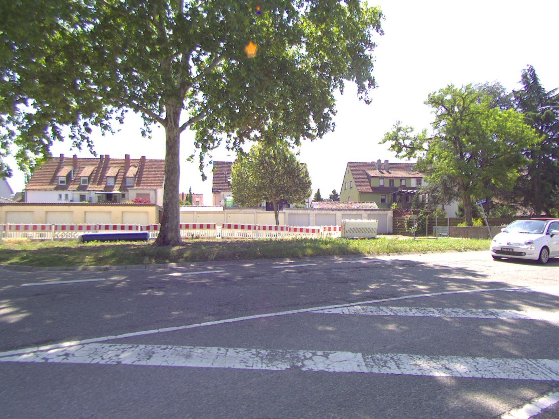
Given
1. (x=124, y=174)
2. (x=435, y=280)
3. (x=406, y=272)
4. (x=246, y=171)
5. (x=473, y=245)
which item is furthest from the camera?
(x=124, y=174)

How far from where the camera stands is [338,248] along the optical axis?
43.0 ft

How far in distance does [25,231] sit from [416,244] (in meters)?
21.4

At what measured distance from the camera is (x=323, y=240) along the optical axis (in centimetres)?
1552

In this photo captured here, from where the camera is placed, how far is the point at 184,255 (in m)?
10.6

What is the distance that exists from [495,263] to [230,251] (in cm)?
840

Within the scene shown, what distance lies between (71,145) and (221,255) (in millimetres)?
9257

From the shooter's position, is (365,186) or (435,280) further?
(365,186)

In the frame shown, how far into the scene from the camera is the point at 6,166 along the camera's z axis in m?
14.8

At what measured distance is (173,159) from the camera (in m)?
14.2

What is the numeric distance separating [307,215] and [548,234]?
26.0 meters

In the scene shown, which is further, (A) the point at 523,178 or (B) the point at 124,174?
(B) the point at 124,174

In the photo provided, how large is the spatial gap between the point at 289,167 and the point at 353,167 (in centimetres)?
3794

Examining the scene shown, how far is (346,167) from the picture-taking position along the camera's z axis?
6253 centimetres

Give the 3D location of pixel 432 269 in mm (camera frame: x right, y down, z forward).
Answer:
(4283, 1601, 9731)

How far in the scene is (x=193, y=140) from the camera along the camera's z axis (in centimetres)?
1737

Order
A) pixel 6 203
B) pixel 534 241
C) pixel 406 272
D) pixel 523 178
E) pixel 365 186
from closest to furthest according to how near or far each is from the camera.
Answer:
1. pixel 406 272
2. pixel 534 241
3. pixel 6 203
4. pixel 523 178
5. pixel 365 186

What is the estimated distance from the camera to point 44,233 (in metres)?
20.0

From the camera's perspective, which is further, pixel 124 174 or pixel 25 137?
pixel 124 174

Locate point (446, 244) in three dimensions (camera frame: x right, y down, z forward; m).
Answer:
(7.49, 1.53, 15.65)

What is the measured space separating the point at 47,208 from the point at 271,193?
2043 centimetres

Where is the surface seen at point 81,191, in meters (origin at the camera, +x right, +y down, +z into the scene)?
(-30.12, -2.70, 51.57)

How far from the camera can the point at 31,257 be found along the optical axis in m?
10.1
